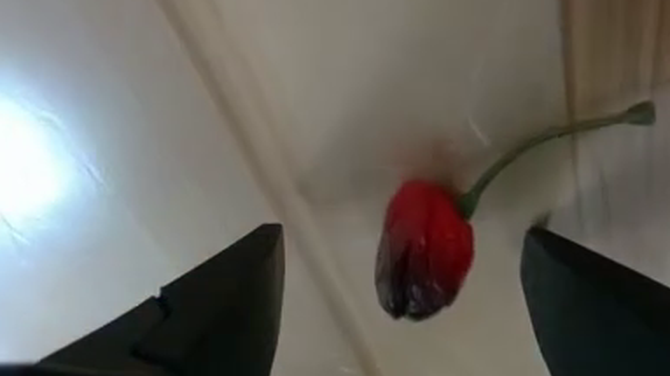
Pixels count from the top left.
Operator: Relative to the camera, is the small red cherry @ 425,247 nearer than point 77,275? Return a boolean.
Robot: true
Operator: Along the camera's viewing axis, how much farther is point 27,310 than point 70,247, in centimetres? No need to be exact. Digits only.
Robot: 2
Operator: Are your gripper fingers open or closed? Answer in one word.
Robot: Open
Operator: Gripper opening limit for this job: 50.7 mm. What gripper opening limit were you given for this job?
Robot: 50.7 mm
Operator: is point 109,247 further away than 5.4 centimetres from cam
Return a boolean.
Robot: true
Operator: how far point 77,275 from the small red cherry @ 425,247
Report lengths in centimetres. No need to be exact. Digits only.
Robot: 9
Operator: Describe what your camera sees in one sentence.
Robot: A red pepper-like item with a dark tip and a long green stem lies on a pale, shiny surface between two black gripper fingers.
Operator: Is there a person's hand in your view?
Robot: No, there is no hand in view.
